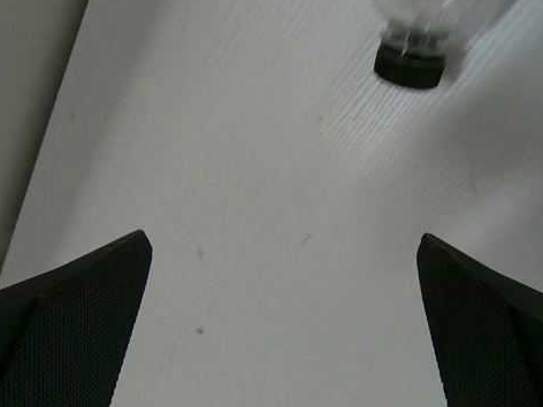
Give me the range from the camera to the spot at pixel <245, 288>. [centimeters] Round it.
33
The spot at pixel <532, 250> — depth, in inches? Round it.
9
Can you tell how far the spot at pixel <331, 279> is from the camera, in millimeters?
293
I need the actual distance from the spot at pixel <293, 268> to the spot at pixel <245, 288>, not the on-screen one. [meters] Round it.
0.05
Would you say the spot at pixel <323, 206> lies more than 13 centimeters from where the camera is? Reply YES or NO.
YES
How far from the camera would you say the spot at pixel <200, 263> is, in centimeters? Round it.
35
